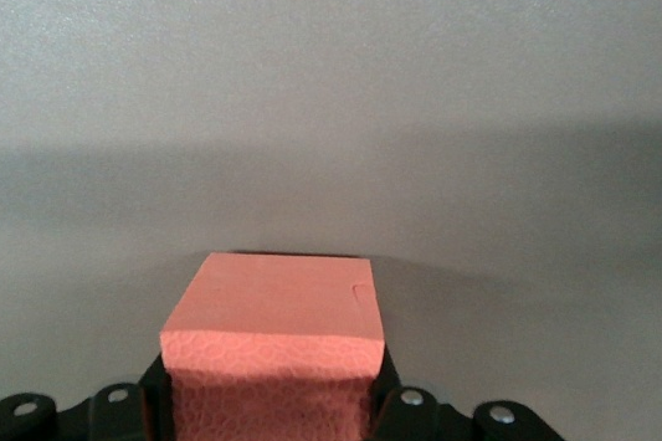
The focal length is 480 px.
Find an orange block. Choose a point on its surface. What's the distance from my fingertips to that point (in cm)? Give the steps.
Where the fingertips would meet: at (279, 367), depth: about 16.4 cm
Orange block: at (271, 336), depth: about 12.8 cm
Ahead = object depth - fingertip depth = 12.8 - 16.4 = -3.6 cm
Right of the fingertips: about 0.0 cm
Down from the fingertips: about -2.2 cm
Straight-line distance = sqrt(ahead^2 + right^2 + down^2) = sqrt((-3.6)^2 + 0.0^2 + (-2.2)^2) = 4.2 cm
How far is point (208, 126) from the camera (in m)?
0.177
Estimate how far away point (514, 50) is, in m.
0.164
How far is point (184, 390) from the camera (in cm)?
13.1
